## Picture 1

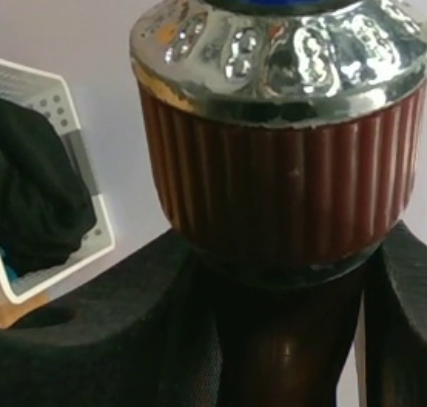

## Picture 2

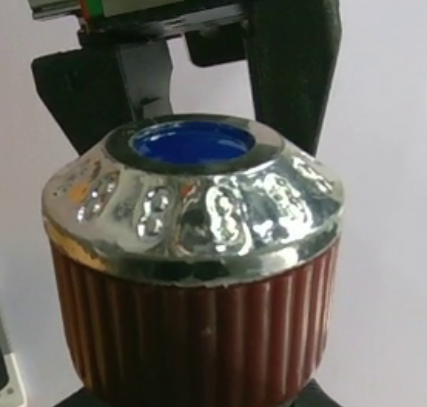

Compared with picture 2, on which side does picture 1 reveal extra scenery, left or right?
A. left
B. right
A
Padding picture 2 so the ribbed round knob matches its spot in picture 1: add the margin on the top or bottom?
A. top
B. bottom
B
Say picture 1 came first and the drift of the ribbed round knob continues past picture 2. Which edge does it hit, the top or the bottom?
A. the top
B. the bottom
B
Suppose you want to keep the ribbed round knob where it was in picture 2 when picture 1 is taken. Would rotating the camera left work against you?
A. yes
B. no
A
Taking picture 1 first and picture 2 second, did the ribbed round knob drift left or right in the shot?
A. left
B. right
A
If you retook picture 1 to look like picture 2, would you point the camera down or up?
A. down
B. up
B
